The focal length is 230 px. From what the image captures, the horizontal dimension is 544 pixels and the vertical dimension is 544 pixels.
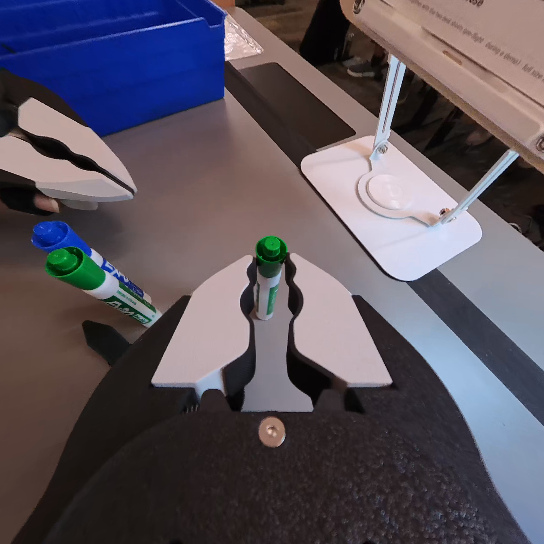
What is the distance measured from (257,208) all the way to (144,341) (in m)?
0.244

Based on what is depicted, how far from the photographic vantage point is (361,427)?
0.050 m

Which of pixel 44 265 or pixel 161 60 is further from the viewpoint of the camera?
pixel 161 60

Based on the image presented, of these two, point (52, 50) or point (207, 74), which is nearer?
point (52, 50)

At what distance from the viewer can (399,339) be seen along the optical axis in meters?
0.076

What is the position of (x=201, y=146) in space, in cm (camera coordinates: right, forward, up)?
(-10.4, 33.7, 18.5)

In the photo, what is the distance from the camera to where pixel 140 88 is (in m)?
0.308

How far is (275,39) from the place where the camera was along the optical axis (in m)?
0.507

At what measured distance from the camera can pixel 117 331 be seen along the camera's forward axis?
0.647ft

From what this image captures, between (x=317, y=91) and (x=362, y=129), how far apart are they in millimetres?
127

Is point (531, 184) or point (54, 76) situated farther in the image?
point (531, 184)

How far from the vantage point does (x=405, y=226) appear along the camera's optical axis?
0.293 meters

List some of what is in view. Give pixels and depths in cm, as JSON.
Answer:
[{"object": "blue bin", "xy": [118, 73], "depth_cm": 28.1}]

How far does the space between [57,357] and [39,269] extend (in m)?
0.100

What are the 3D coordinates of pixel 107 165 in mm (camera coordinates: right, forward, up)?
(-124, 172, 80)

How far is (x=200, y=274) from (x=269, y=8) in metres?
3.606

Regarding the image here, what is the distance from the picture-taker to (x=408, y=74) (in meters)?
1.852

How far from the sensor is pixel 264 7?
97.01 inches
